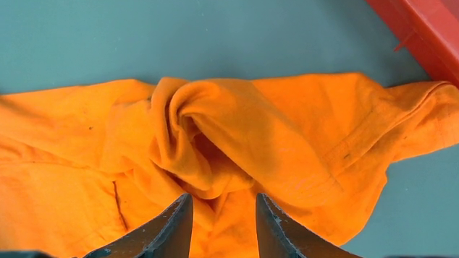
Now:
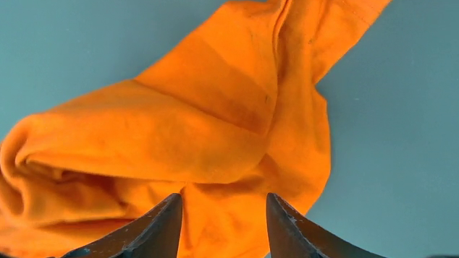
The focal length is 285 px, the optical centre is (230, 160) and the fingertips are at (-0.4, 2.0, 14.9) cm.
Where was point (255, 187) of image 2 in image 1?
[304, 216]
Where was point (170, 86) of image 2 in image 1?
[276, 103]
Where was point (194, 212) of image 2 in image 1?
[231, 209]
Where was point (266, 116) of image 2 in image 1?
[338, 168]
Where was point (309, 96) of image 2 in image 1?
[383, 172]
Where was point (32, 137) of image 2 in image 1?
[203, 99]
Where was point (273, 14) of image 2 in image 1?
[403, 111]
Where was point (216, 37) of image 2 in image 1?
[335, 91]
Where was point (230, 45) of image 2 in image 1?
[344, 104]
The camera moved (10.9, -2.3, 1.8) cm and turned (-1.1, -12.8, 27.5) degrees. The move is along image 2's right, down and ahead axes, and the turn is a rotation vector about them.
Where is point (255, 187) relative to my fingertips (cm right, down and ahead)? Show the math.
In image 1: (304, 216)
Lens distortion: small
Corrected for the turn = (304, 216) rotated by (1.1, 12.8, -27.5) degrees = (393, 155)
Disparity in x = 393 - 255 = 138 px
Pixels from centre = 393 - 230 = 163 px
Depth = (focal length * move right - pixels from centre * move ahead) / disparity = (285 * 10.9 - 163 * 1.8) / 138 = (3106.5 - 293.4) / 138 = 2813.1 / 138 = 20.4 cm
Right of the camera = (x - centre x) * depth / focal length = (255 - 230) * 20.4 / 285 = 1.8 cm
Down from the camera = (y - centre y) * depth / focal length = (187 - 160) * 20.4 / 285 = 1.9 cm
From the fingertips = (right, down, depth) - fingertips = (1.8, 1.9, 20.4) - (-0.4, 2.0, 14.9) = (2.2, -0.1, 5.5) cm
Between the fingers? no
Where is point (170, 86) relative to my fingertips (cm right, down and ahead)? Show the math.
In image 1: (276, 103)
Lens distortion: small
Corrected for the turn = (276, 103) rotated by (1.1, 12.8, -27.5) degrees = (307, 63)
Disparity in x = 307 - 170 = 137 px
Pixels from centre = 307 - 230 = 77 px
Depth = (focal length * move right - pixels from centre * move ahead) / disparity = (285 * 10.9 - 77 * 1.8) / 137 = (3106.5 - 138.6) / 137 = 2967.9 / 137 = 21.7 cm
Right of the camera = (x - centre x) * depth / focal length = (170 - 230) * 21.7 / 285 = -4.6 cm
Down from the camera = (y - centre y) * depth / focal length = (86 - 160) * 21.7 / 285 = -5.6 cm
From the fingertips = (right, down, depth) - fingertips = (-4.6, -5.6, 21.7) - (-0.4, 2.0, 14.9) = (-4.2, -7.6, 6.8) cm
Between the fingers? no
